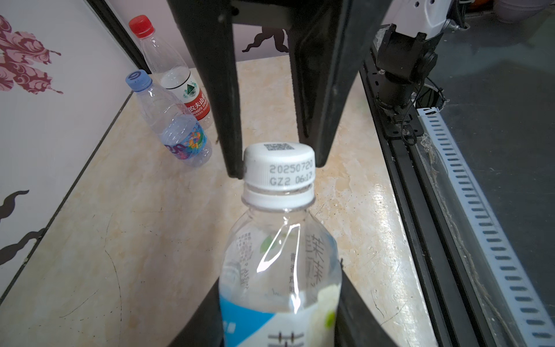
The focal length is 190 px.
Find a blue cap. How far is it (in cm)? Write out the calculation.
Location: (138, 79)
Edges: (130, 88), (147, 74)
Size in the image = √((147 - 130)² + (88 - 74)²) = 22 px
True size ≈ 3.1 cm
Distance from the camera = focal length · true size / size in the image = 190 · 3.1 / 22 = 26.8 cm
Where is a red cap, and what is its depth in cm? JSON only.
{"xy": [141, 25], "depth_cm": 31.1}
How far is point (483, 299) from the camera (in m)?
0.250
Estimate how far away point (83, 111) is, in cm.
53.0
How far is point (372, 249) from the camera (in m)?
0.300
